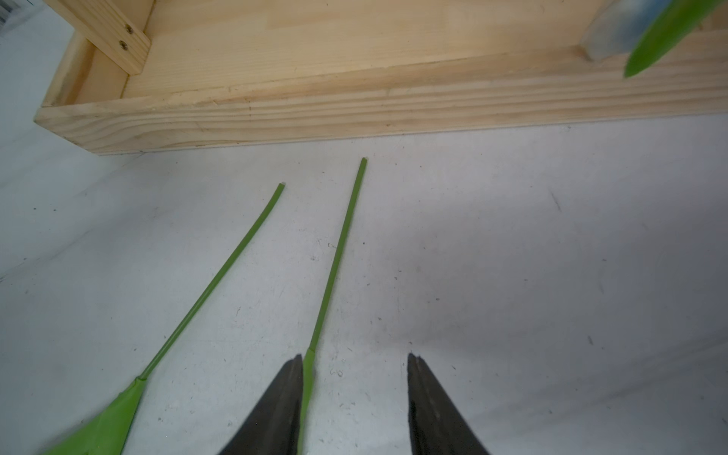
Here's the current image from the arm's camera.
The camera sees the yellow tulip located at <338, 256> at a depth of 20.0 cm.
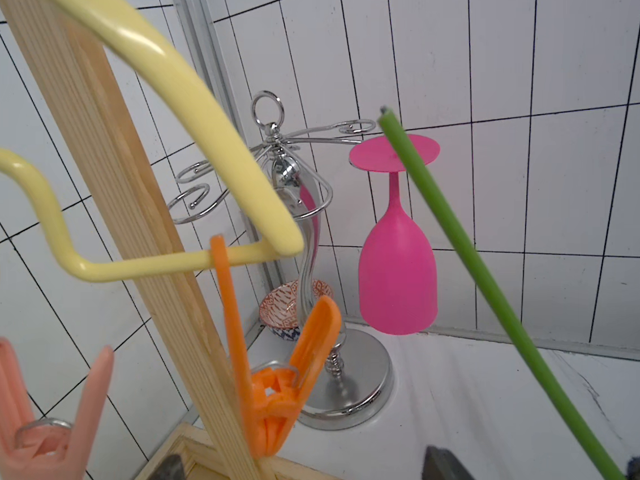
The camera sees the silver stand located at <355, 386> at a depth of 45.5 cm.
